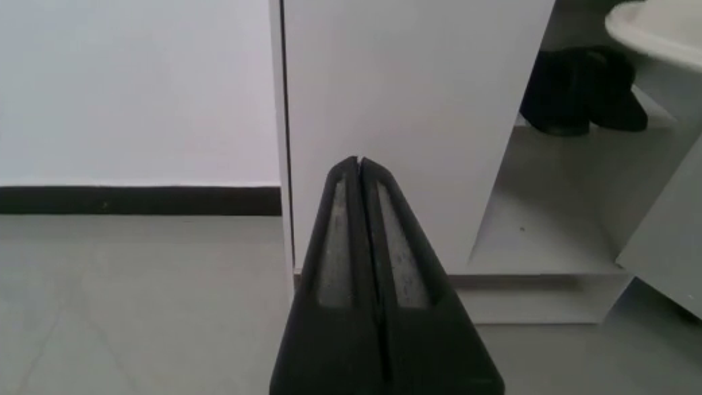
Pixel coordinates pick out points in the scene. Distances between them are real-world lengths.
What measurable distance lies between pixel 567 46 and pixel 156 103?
69.0 cm

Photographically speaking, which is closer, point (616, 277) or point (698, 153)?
point (698, 153)

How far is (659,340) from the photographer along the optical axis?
0.77 m

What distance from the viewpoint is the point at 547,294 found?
787 millimetres

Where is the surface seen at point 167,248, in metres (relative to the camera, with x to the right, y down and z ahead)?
(-0.354, 0.098, 0.832)

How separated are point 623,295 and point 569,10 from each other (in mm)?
509

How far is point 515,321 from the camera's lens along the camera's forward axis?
0.76 m

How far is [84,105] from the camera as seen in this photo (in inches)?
29.04

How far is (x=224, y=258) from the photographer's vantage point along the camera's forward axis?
825 mm

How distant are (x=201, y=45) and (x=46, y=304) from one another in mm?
517

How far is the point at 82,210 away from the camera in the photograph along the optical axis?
868 millimetres

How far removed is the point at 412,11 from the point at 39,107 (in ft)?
2.24

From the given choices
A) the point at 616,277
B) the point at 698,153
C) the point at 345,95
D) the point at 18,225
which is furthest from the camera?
the point at 18,225

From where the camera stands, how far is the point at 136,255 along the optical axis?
32.19 inches

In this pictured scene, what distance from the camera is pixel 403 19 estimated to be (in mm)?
408

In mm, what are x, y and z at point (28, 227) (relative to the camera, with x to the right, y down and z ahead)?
(-653, 60, 854)

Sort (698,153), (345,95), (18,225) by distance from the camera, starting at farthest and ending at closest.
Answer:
(18,225), (698,153), (345,95)

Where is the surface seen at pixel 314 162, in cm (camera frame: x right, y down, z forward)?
(-4.2, -4.0, 49.8)

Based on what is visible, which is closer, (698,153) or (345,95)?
(345,95)

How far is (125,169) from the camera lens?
2.701 feet

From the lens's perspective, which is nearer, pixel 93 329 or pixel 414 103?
pixel 414 103

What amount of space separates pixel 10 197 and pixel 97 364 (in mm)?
426

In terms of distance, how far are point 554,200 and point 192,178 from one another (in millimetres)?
665
